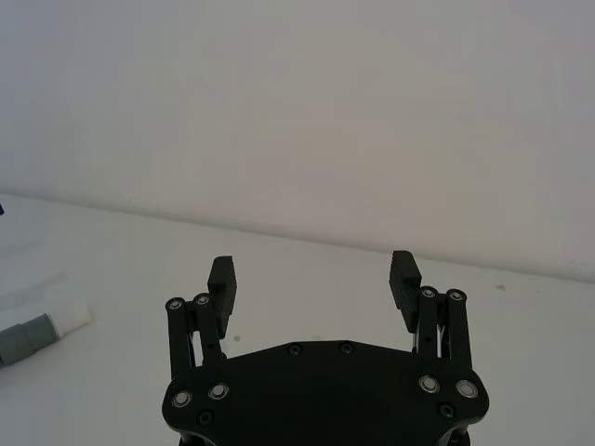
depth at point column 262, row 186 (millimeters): 457
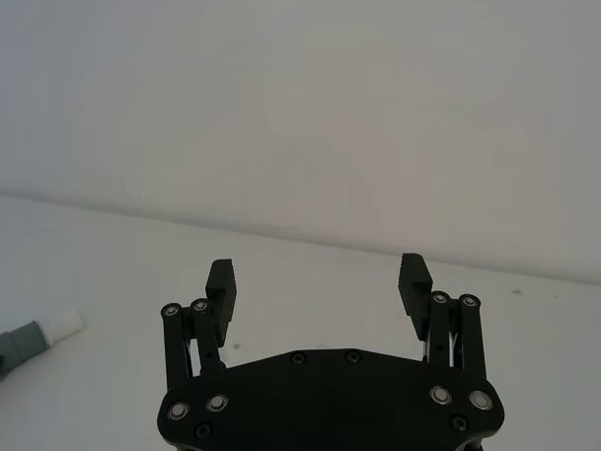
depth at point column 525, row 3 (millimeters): 307
